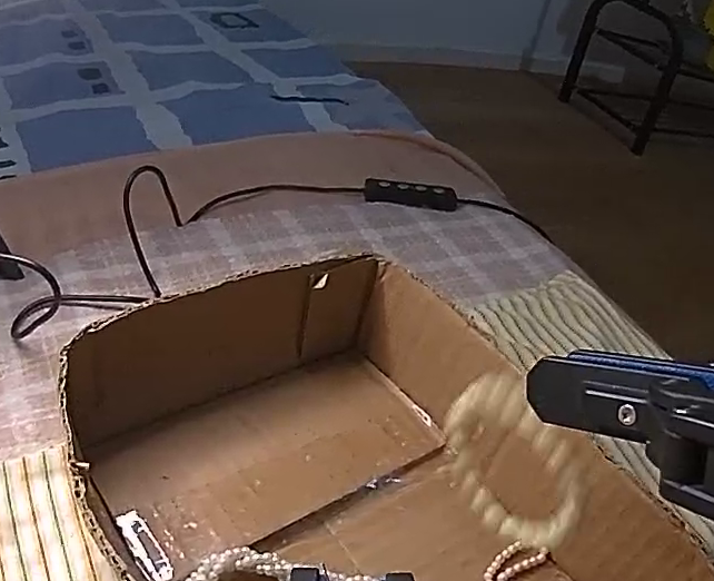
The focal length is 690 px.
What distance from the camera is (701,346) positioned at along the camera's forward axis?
1064 mm

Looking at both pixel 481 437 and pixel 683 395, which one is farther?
pixel 481 437

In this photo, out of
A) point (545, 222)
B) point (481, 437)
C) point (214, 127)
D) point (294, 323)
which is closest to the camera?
point (481, 437)

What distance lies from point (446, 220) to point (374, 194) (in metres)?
0.06

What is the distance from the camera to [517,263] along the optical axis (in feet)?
1.56

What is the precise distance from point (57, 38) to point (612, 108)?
5.404 ft

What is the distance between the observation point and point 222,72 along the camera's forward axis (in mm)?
734

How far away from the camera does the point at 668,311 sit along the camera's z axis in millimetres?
1132

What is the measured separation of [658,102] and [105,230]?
1597 mm

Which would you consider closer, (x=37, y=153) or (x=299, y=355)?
(x=299, y=355)

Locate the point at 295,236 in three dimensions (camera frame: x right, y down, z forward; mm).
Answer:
(-40, -36, 451)

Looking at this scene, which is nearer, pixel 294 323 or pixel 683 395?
pixel 683 395

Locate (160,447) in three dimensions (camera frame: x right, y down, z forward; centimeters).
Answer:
(-8.6, 6.7, 28.6)

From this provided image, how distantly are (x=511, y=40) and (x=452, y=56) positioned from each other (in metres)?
0.23

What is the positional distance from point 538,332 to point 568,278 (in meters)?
0.07

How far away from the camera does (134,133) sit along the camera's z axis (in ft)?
1.89

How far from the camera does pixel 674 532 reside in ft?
0.76

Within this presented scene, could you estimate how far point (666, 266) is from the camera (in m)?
1.26

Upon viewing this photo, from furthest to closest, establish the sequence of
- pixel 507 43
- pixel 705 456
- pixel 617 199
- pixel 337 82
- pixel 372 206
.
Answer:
pixel 507 43 → pixel 617 199 → pixel 337 82 → pixel 372 206 → pixel 705 456

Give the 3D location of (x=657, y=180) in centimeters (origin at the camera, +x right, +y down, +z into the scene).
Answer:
(75.5, -30.2, 161.5)

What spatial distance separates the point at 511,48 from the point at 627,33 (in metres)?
0.39

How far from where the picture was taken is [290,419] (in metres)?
0.32

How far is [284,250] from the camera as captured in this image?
434 mm
